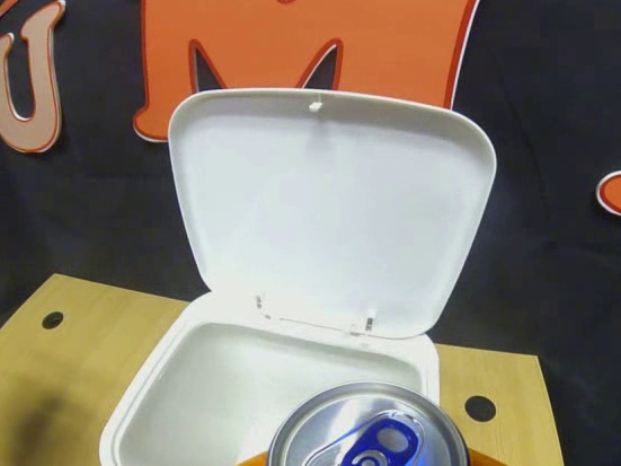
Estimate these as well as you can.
<question>Is it the case that point x=87, y=325 lies farther from the camera than the open bin located at x=178, y=397? Yes or no?</question>
<answer>yes</answer>
<question>Can you tell if point x=269, y=102 is more than 0.27 m away from the camera? Yes or no?</question>
<answer>no</answer>
<question>which one is more distant point x=186, y=150 or point x=249, y=247</question>
<answer>point x=249, y=247</answer>
<question>What depth would a depth sensor at the camera report for point x=369, y=235? No need to be exact.</question>
<answer>0.21 m</answer>
<question>Checking: how far is the open bin located at x=178, y=397 from point x=269, y=102? No need to be exact.</question>
<answer>0.24 m</answer>
<question>Distance of point x=379, y=363 from the lens? No need to be exact.</question>
<answer>0.26 m</answer>
<question>Give me the range from the camera to point x=77, y=332. No need to be exact.</question>
<answer>0.54 m</answer>
